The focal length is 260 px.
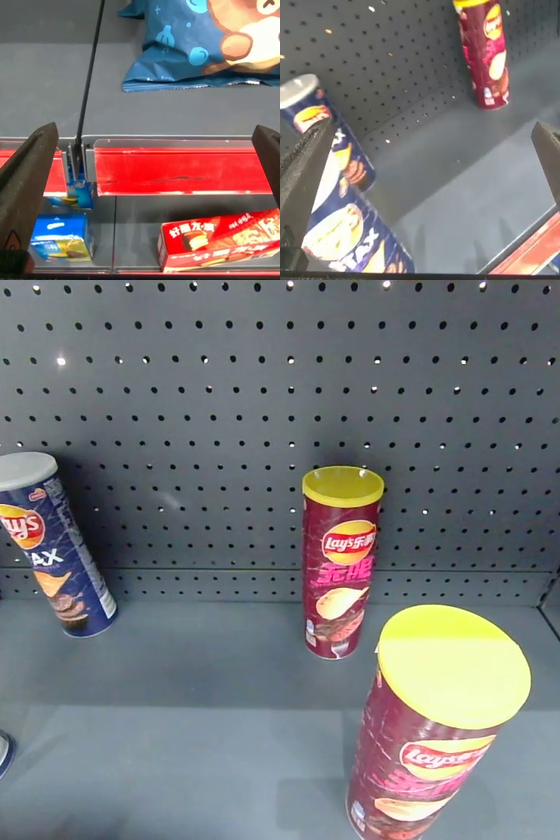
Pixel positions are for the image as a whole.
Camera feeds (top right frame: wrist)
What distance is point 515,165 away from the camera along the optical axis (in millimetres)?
404

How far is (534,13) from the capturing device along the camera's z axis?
561mm

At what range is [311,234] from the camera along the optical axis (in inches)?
7.26

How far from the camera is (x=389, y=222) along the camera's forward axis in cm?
39.0

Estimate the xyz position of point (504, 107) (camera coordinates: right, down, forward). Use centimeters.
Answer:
(16.7, -6.4, 51.0)

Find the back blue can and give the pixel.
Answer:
(333, 113)

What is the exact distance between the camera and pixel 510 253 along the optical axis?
1.018ft

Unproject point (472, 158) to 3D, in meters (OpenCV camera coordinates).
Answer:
(0.090, 0.031, 0.437)

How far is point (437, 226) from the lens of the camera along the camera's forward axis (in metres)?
0.363

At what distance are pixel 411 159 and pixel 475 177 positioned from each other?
0.126 metres

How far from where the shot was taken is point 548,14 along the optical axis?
1.927ft

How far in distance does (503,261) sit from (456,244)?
60mm

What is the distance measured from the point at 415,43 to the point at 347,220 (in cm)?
33.0

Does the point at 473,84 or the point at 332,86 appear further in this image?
the point at 473,84

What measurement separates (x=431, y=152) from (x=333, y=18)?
26.9 centimetres

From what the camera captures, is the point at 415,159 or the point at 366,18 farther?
the point at 415,159

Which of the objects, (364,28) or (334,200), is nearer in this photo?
(334,200)

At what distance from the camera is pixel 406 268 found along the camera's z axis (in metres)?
0.299
